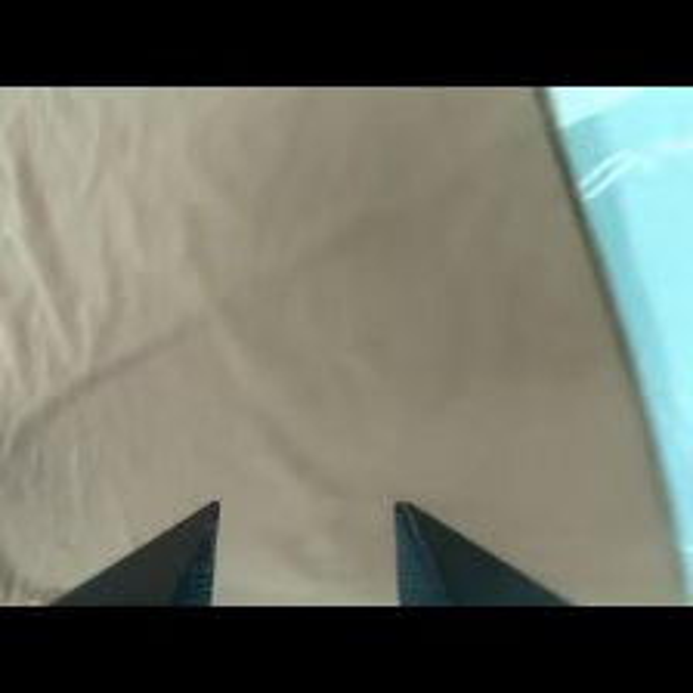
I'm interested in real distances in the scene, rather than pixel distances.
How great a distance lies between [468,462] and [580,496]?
4.1 cm

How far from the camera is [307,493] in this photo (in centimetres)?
32.0

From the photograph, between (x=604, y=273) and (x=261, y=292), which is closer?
(x=604, y=273)

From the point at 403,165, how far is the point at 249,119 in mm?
90

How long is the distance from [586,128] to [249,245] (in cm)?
15.9

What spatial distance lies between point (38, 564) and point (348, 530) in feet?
0.913

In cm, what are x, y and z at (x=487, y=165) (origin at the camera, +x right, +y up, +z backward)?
(6.3, 7.4, -23.9)

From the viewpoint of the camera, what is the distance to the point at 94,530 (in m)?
0.446

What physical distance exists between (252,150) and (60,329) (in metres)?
0.201

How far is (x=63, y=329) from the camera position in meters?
0.450

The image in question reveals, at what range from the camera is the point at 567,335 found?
0.227 m

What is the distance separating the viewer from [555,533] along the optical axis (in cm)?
23.9

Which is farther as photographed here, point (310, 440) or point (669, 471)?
point (310, 440)

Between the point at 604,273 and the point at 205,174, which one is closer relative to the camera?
the point at 604,273

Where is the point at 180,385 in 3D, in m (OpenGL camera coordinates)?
(-0.064, 0.000, -0.376)

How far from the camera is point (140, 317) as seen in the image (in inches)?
15.48

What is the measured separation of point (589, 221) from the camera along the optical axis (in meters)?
0.217

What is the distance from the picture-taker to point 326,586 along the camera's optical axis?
0.318m

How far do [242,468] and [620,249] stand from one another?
0.664 ft

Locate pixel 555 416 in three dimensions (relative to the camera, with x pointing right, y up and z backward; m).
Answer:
(0.084, -0.010, -0.233)

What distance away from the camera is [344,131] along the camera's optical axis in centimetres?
28.1
